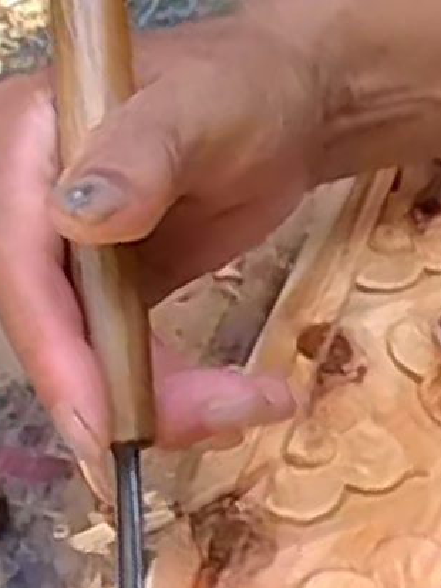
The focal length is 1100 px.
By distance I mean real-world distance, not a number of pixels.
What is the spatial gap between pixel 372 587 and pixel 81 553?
0.090 meters

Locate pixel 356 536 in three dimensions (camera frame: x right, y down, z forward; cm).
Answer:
(3.8, 6.8, 30.9)

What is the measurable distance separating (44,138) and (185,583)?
0.123m

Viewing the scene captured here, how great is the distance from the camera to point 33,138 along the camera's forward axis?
0.868ft

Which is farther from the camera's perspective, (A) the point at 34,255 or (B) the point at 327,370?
(B) the point at 327,370

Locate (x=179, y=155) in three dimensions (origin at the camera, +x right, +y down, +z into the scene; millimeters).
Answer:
(-9, -30, 244)

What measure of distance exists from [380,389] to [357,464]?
0.109 feet

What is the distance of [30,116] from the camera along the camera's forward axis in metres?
0.268

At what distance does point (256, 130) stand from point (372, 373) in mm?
119

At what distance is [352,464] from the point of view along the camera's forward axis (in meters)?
0.332

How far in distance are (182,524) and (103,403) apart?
8.5cm

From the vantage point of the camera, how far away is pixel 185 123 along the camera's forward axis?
24.7 centimetres

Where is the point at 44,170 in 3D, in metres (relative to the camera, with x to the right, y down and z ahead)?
(-0.042, -0.029, 0.262)

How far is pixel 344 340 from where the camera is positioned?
0.374m

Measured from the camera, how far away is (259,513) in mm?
314

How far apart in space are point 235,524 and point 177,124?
0.399 ft

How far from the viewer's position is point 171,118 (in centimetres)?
24.7

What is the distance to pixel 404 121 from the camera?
1.208ft

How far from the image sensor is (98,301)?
0.815ft
